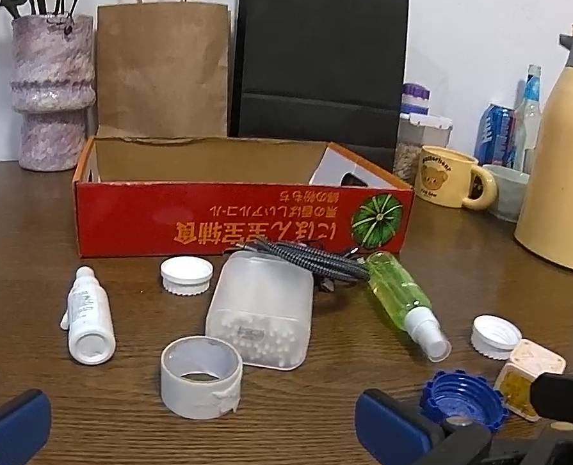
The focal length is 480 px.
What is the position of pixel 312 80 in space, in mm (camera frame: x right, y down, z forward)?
(43, -227, 690)

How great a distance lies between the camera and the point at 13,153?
73.1 centimetres

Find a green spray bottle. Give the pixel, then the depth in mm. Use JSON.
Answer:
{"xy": [402, 303], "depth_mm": 345}

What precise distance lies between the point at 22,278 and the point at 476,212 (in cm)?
63.4

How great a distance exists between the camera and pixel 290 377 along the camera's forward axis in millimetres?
284

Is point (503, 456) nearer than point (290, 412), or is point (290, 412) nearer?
point (503, 456)

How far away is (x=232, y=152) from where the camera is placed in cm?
63.2

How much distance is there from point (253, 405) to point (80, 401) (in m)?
0.097

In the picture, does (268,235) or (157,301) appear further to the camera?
(268,235)

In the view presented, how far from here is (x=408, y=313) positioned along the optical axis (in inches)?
13.15

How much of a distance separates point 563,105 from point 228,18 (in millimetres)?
501

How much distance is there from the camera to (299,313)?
29.1 cm

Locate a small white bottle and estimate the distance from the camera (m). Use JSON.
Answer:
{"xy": [90, 314], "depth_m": 0.266}

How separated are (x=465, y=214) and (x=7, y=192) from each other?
2.128 ft

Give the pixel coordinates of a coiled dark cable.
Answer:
(303,258)

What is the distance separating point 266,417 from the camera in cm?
24.6

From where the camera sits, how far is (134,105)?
692 millimetres

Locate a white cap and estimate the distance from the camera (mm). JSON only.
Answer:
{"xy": [185, 275], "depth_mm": 358}

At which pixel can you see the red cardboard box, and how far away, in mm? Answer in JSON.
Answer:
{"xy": [239, 224], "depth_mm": 429}

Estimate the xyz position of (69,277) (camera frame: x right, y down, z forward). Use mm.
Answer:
(-177, 36, 362)

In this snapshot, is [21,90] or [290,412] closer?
[290,412]

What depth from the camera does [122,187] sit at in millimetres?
381
